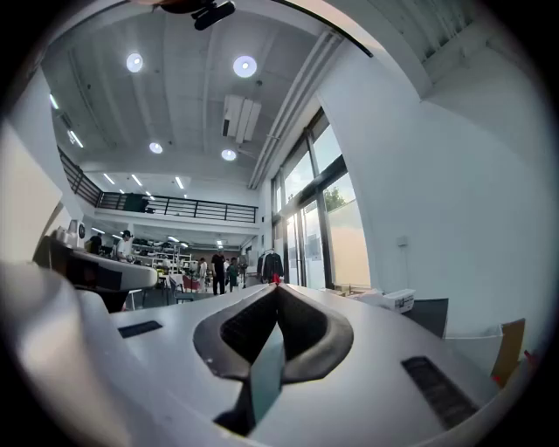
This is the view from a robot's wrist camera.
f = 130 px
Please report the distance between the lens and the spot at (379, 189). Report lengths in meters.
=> 1.144 m
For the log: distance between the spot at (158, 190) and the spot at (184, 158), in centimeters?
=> 188.3 cm
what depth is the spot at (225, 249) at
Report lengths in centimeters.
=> 659.1 cm
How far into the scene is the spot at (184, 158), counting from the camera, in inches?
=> 193.7 in
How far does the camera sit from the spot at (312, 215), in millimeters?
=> 2719 mm
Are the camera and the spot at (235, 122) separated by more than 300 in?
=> No
